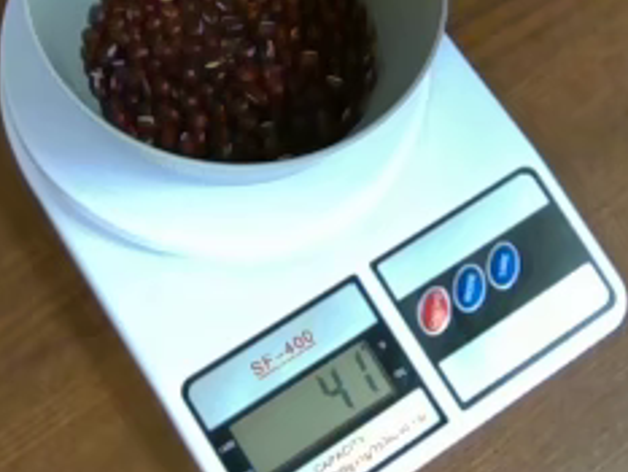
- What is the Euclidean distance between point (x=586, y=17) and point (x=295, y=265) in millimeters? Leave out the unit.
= 165
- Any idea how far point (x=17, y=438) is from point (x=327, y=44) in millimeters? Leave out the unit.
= 162
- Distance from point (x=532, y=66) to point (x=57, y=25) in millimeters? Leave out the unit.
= 185
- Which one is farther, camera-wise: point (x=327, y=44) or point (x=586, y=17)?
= point (x=586, y=17)
